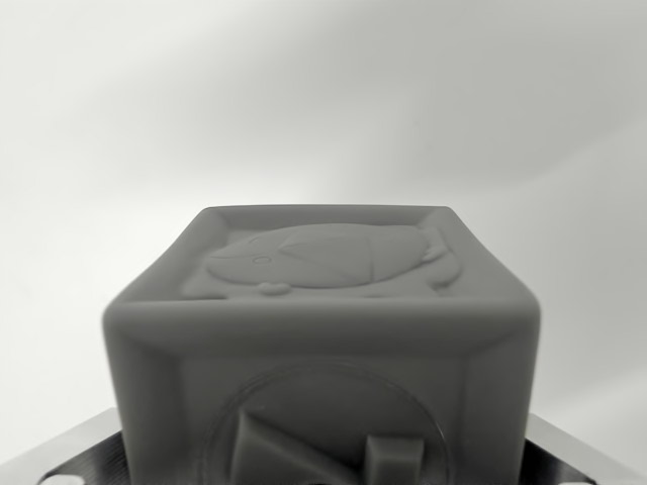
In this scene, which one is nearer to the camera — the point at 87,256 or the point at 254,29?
the point at 254,29

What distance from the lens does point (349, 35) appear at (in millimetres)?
199

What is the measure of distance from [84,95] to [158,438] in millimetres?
175

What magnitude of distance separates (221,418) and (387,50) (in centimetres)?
16.6

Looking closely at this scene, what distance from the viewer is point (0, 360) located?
9.52 inches

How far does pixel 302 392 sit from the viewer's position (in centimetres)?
7.1

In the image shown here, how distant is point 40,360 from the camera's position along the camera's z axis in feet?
0.792

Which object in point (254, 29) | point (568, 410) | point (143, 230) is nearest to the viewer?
point (254, 29)

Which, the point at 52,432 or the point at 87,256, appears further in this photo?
the point at 52,432

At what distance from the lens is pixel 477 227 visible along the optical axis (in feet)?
0.720

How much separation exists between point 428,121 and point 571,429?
0.534 ft

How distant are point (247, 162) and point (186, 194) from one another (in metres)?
0.030

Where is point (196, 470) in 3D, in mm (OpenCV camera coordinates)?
(-20, 34, 77)

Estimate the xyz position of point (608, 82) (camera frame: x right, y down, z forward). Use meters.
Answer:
(0.108, -0.063, 0.202)

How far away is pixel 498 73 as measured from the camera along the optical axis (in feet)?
0.662

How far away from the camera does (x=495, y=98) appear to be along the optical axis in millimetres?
204

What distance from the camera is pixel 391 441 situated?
0.241ft

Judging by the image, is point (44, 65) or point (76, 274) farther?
point (76, 274)

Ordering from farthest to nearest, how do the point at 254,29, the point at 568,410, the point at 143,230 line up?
the point at 568,410
the point at 143,230
the point at 254,29

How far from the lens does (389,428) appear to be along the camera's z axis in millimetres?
73

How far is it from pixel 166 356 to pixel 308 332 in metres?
0.019

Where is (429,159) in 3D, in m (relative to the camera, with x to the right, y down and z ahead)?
(0.040, -0.035, 0.211)
